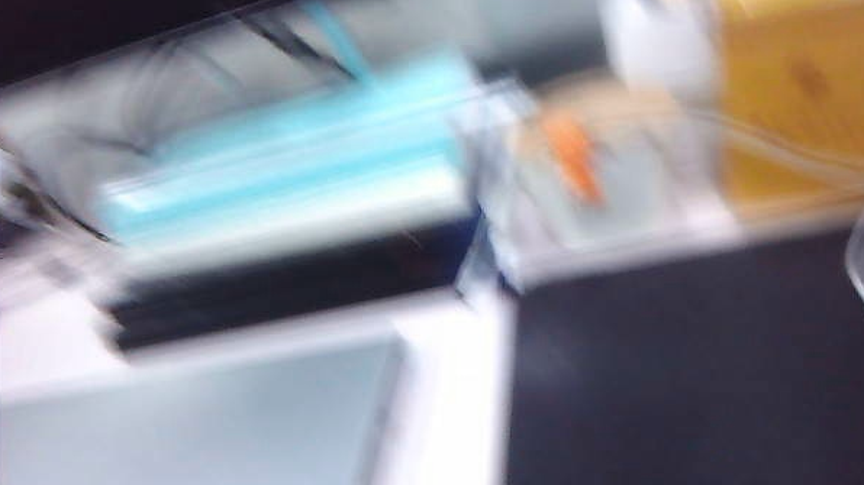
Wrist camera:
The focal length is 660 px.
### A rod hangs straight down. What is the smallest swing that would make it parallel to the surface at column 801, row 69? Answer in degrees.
1 deg

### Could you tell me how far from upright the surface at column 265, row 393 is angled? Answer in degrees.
89 deg

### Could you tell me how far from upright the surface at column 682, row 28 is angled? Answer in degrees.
4 deg

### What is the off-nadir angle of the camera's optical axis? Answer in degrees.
64 deg

